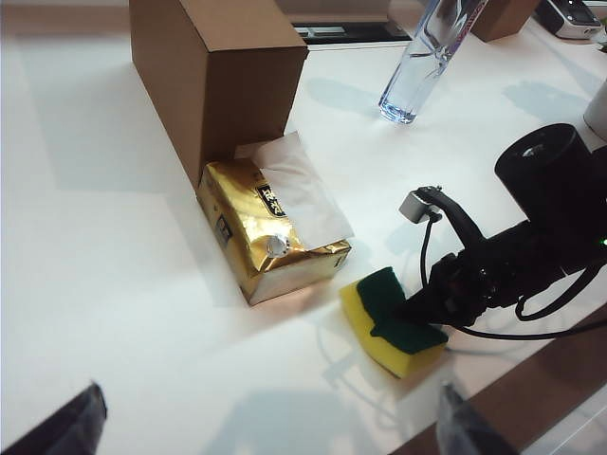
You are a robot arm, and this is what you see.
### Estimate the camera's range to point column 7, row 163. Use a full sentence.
Relative to the camera, point column 7, row 163 sits at a depth of 418mm.

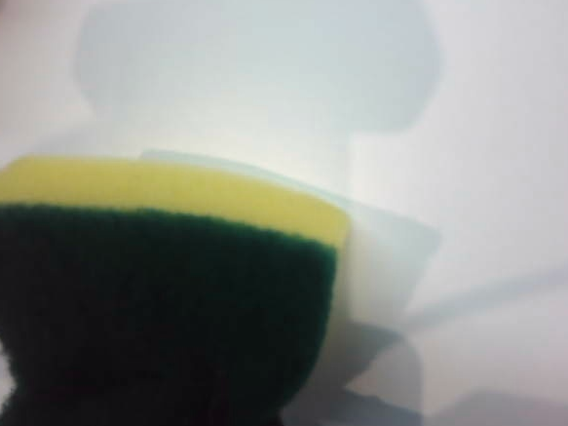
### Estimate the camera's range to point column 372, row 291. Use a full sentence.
Relative to the camera, point column 372, row 291 sits at a depth of 85mm.

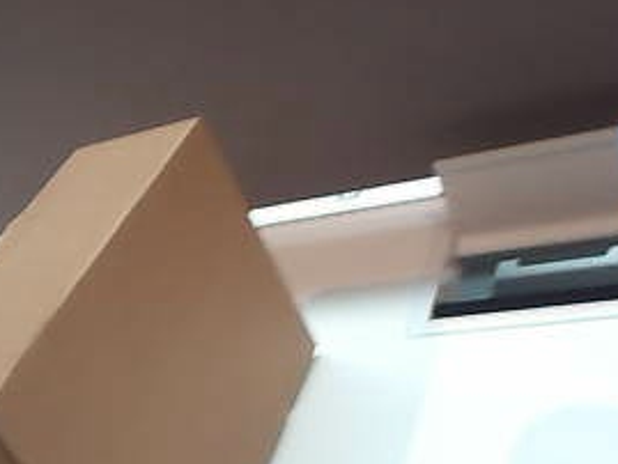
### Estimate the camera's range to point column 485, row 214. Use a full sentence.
Relative to the camera, point column 485, row 214 sits at a depth of 690mm.

